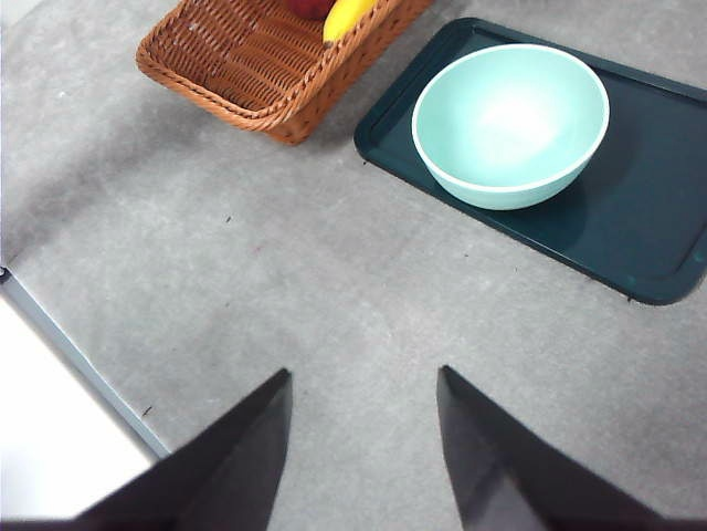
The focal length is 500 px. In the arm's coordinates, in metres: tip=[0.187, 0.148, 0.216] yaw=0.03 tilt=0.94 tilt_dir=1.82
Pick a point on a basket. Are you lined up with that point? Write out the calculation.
Basket: at (246, 60)
Going straight down, the gripper lands at: (458, 485)
Error right in the image: about -0.164 m
Error up in the image: about 0.377 m
Image right, in the arm's axes = (cos(yaw), sin(yaw)) = (cos(0.03), sin(0.03)) = (1.000, 0.030)
Image up, in the arm's axes = (-sin(yaw), cos(yaw)) = (-0.030, 1.000)
Move = error right * image right + error up * image up = -0.164 * (1.000, 0.030) + 0.377 * (-0.030, 1.000) = (-0.175, 0.372) m
New position = tip + move = (0.187, 0.148) + (-0.175, 0.372) = (0.012, 0.520) m
Distance to move = sqrt((-0.175)^2 + 0.372^2) = 0.411 m
Lined up (within 0.02 m)? 0.411 >= 0.02, so no
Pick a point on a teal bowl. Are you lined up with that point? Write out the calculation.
Teal bowl: at (512, 121)
Going straight down, the gripper lands at: (458, 485)
Error right in the image: about 0.064 m
Error up in the image: about 0.246 m
Image right, in the arm's axes = (cos(yaw), sin(yaw)) = (cos(0.03), sin(0.03)) = (1.000, 0.030)
Image up, in the arm's axes = (-sin(yaw), cos(yaw)) = (-0.030, 1.000)
Move = error right * image right + error up * image up = 0.064 * (1.000, 0.030) + 0.246 * (-0.030, 1.000) = (0.057, 0.248) m
New position = tip + move = (0.187, 0.148) + (0.057, 0.248) = (0.244, 0.396) m
Distance to move = sqrt(0.057^2 + 0.248^2) = 0.254 m
Lined up (within 0.02 m)? 0.254 >= 0.02, so no
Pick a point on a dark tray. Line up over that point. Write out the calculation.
Dark tray: at (626, 226)
Going straight down, the gripper lands at: (458, 485)
Error right in the image: about 0.123 m
Error up in the image: about 0.150 m
Image right, in the arm's axes = (cos(yaw), sin(yaw)) = (cos(0.03), sin(0.03)) = (1.000, 0.030)
Image up, in the arm's axes = (-sin(yaw), cos(yaw)) = (-0.030, 1.000)
Move = error right * image right + error up * image up = 0.123 * (1.000, 0.030) + 0.150 * (-0.030, 1.000) = (0.118, 0.154) m
New position = tip + move = (0.187, 0.148) + (0.118, 0.154) = (0.305, 0.302) m
Distance to move = sqrt(0.118^2 + 0.154^2) = 0.194 m
Already lined up (within 0.02 m)? 0.194 >= 0.02, so no
